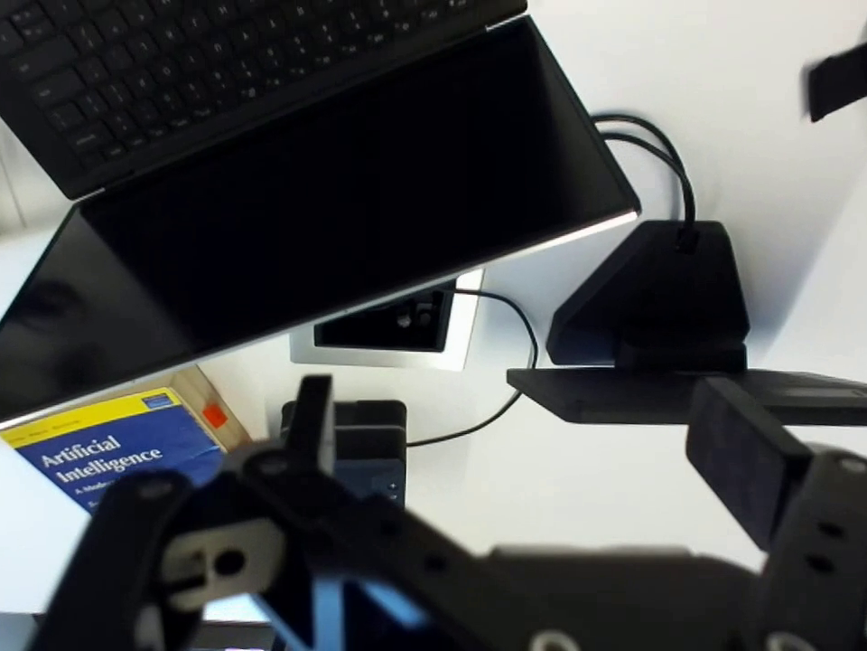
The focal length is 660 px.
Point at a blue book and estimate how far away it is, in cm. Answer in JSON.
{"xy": [135, 444], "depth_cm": 55.5}
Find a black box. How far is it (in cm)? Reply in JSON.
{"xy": [370, 452], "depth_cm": 57.9}
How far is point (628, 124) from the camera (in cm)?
45.8
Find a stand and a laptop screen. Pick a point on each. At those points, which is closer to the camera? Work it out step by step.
Stand: pixel (650, 298), depth ≈ 53.4 cm
Laptop screen: pixel (327, 198), depth ≈ 34.2 cm
Comparison: 34.2 < 53.4
Closer: laptop screen
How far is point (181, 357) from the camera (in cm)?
28.6
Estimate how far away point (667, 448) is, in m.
0.69
